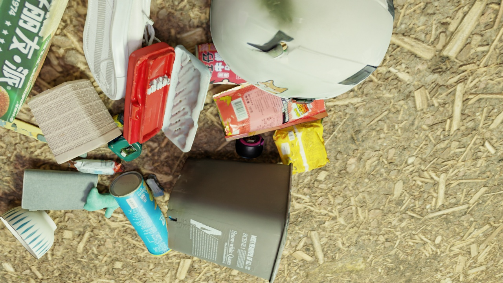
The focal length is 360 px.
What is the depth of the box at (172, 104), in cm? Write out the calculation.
Opposite edges: (181, 44), (181, 150)
Physical size across the line of sight ≈ 17.4 cm
Apparent size = 150 − 44 = 106 px
Depth = focal length × physical size / apparent size = 360 × 17.4 / 106 = 59.1 cm
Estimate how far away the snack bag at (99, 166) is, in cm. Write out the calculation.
Opposite edges: (69, 164), (123, 167)
Physical size across the line of sight ≈ 10.7 cm
Apparent size = √((123 − 69)² + (167 − 164)²) = 54 px
Depth = focal length × physical size / apparent size = 360 × 10.7 / 54 = 71.3 cm
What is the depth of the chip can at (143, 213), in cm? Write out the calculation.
Opposite edges: (120, 175), (170, 251)
Physical size across the line of sight ≈ 20.0 cm
Apparent size = √((170 − 120)² + (251 − 175)²) = 91 px
Depth = focal length × physical size / apparent size = 360 × 20.0 / 91 = 79.1 cm
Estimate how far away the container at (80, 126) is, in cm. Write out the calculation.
Opposite edges: (58, 85), (91, 150)
Physical size across the line of sight ≈ 12.1 cm
Apparent size = √((91 − 58)² + (150 − 85)²) = 73 px
Depth = focal length × physical size / apparent size = 360 × 12.1 / 73 = 59.7 cm
